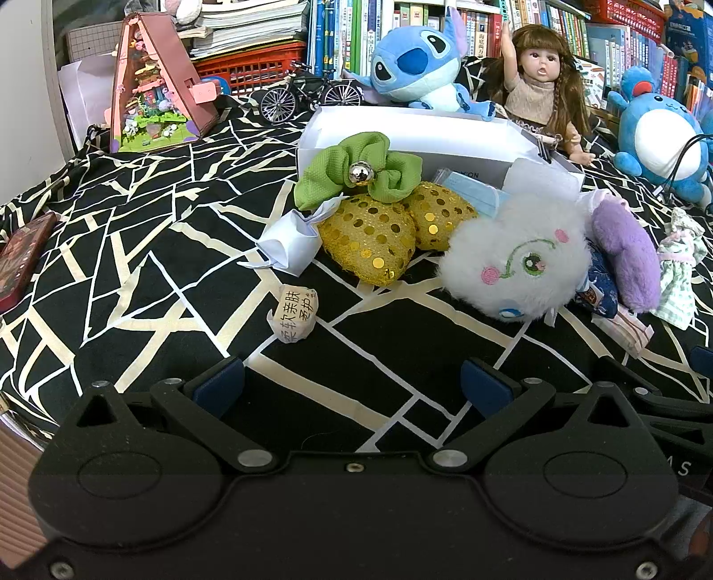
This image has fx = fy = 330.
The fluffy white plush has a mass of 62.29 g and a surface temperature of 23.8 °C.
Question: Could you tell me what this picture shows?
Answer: A black gripper faces a bed or table covered in a black cloth with pale lines, holding soft toys, a doll, a white box and crumpled paper, with shelves of books behind.

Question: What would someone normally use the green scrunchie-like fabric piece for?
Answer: It looks like a hair accessory, normally used to tie back or decorate hair.

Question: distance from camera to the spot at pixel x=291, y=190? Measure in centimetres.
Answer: 29.0

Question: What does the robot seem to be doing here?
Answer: Picking up or sorting small items

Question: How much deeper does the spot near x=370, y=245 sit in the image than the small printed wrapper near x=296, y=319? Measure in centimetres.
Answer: 2.4

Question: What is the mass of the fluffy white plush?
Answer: 62.29 g

